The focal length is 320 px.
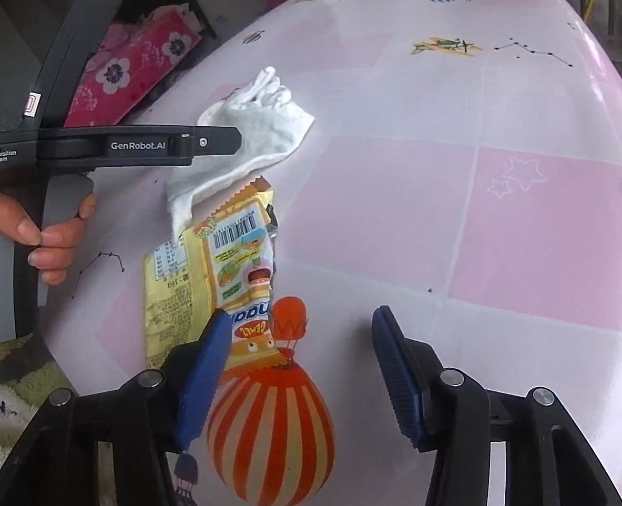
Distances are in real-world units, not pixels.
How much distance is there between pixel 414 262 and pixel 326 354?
5.5 cm

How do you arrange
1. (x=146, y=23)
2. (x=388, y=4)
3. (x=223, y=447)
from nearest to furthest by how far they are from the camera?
(x=223, y=447), (x=388, y=4), (x=146, y=23)

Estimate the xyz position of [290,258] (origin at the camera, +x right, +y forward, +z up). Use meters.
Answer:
(-0.010, 0.165, -0.003)

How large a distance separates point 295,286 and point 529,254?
0.11 m

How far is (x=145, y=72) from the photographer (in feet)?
5.43

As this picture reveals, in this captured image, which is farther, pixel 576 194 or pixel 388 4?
pixel 388 4

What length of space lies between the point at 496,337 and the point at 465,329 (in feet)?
0.04

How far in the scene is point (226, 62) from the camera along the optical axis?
388 millimetres

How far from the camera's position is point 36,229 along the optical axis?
13.8cm

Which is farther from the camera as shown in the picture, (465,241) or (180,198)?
(180,198)

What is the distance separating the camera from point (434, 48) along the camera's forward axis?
0.24 meters

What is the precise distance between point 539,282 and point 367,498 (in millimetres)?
107

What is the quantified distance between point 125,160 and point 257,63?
28.5 centimetres

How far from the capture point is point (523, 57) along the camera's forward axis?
7.55 inches

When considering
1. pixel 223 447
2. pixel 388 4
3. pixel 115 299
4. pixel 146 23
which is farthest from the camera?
pixel 146 23

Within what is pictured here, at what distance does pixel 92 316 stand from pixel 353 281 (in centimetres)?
19.1

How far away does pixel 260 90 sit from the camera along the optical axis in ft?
0.81

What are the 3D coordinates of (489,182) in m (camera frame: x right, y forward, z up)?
(0.091, 0.144, 0.035)

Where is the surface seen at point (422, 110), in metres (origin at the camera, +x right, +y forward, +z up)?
(0.076, 0.194, 0.095)

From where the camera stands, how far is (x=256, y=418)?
4.82 inches

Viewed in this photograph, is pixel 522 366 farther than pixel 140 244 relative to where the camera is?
No

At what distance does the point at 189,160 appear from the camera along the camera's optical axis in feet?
0.51

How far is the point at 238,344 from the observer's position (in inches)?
5.21
